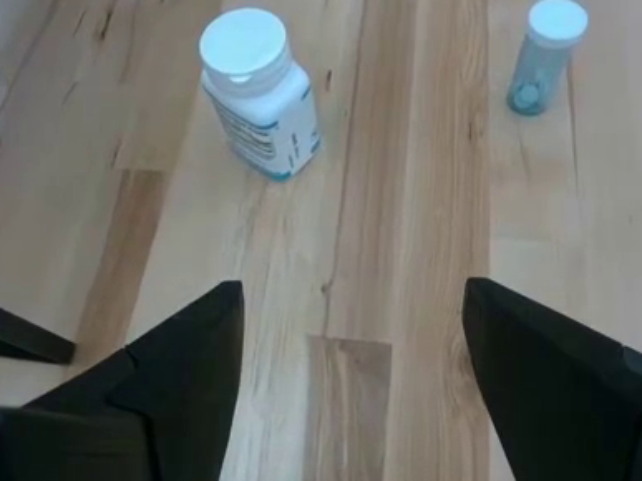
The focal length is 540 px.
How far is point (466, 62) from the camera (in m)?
0.319
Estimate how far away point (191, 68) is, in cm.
34.2
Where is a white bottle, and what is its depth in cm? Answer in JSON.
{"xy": [256, 82], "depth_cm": 23.3}
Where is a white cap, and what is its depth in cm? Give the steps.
Location: (558, 20)
Endpoints: (530, 23), (588, 23)
Apparent size = 588 - 530 = 58 px
True size ≈ 2.5 cm
Depth = focal length * true size / apparent size = 540 * 2.5 / 58 = 23.3 cm
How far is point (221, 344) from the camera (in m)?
0.086
